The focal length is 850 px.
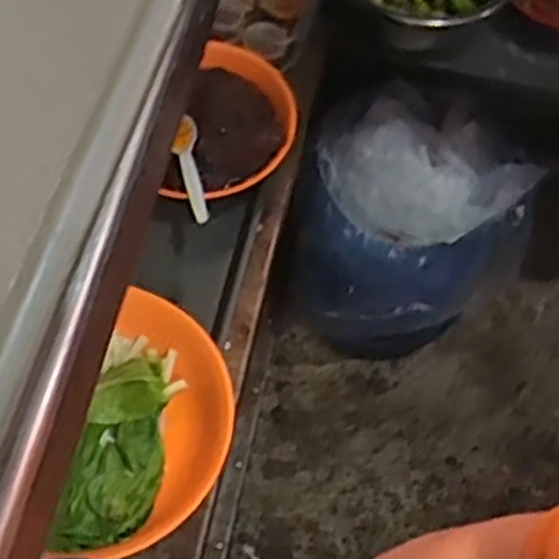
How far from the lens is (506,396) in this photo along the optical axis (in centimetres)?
126.1

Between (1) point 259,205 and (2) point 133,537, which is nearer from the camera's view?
(2) point 133,537

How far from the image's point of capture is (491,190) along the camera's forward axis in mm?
1041

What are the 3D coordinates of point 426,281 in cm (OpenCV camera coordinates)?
(18.3, 0.3, 106.7)

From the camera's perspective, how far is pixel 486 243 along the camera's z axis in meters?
1.058

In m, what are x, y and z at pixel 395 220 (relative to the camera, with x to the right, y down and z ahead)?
(0.140, -0.070, 1.038)

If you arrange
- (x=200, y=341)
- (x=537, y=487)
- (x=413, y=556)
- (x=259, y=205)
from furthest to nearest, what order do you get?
(x=537, y=487) > (x=259, y=205) > (x=200, y=341) > (x=413, y=556)

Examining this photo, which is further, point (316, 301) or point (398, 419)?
point (398, 419)

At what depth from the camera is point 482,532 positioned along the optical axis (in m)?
0.442

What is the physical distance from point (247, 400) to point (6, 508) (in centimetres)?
104.9

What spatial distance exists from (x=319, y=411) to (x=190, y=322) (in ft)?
2.050

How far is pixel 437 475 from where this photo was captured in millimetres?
1186

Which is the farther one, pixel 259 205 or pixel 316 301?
pixel 316 301

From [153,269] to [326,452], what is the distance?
0.564 meters

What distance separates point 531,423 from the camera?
124.7 cm

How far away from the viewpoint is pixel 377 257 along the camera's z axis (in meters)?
1.035

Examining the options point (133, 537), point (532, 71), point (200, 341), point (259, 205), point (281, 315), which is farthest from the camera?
point (281, 315)

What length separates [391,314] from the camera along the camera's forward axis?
43.03 inches

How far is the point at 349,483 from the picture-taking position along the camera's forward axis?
1.182m

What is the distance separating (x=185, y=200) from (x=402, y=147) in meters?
0.405

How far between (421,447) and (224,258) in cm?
56.4

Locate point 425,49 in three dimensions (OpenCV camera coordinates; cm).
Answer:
(15.2, -23.9, 90.7)

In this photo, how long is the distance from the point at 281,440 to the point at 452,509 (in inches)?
10.07
